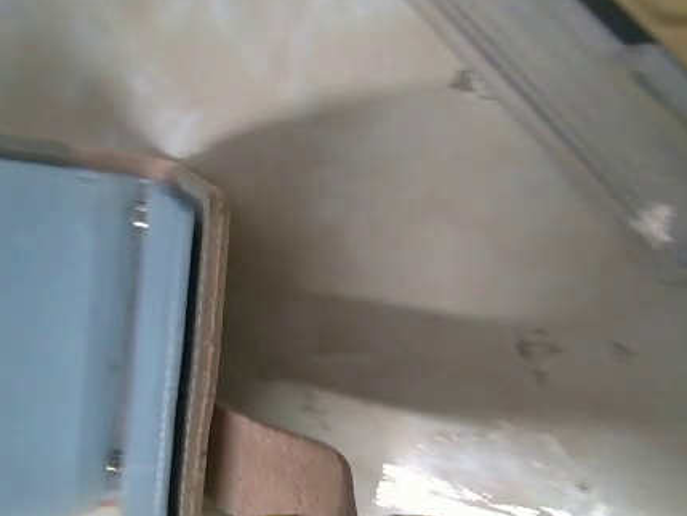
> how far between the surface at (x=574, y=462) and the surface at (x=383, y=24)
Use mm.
About 99 mm, straight-line.
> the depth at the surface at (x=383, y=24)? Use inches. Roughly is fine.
Roughly 5 in.
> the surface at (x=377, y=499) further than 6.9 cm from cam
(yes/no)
yes
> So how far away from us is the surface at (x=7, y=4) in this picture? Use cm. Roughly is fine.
Close to 20 cm.
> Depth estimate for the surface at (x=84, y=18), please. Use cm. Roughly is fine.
Close to 19 cm.
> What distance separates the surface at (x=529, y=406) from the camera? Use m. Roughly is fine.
It's 0.13 m away.
